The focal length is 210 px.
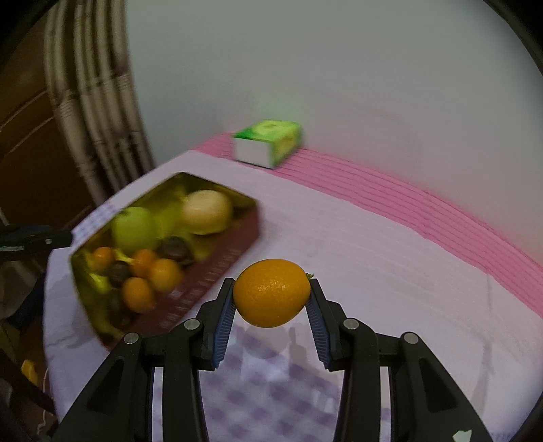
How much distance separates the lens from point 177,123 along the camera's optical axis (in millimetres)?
693

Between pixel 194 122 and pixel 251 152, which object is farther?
pixel 194 122

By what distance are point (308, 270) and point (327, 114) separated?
0.34 metres

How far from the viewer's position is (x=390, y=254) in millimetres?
246

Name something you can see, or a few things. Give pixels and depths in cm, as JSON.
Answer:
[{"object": "gold tin tray", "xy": [217, 268], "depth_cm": 21.9}]

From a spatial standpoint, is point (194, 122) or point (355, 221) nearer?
point (355, 221)

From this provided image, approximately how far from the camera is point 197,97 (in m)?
0.55

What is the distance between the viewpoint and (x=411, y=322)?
0.18 metres

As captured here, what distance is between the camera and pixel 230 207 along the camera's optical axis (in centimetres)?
28.7

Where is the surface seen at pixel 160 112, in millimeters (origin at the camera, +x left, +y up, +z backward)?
(476, 514, -713)

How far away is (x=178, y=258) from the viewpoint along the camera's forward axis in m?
0.23

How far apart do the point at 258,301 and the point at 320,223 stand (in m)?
0.21

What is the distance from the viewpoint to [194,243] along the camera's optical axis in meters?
0.27

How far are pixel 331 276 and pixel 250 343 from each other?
11.5 cm

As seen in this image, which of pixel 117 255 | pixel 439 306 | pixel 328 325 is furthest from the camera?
pixel 117 255

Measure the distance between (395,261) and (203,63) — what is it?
0.68 meters

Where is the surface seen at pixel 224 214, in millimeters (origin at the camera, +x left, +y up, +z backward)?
(60, 21, -269)

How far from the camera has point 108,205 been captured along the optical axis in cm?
34.7
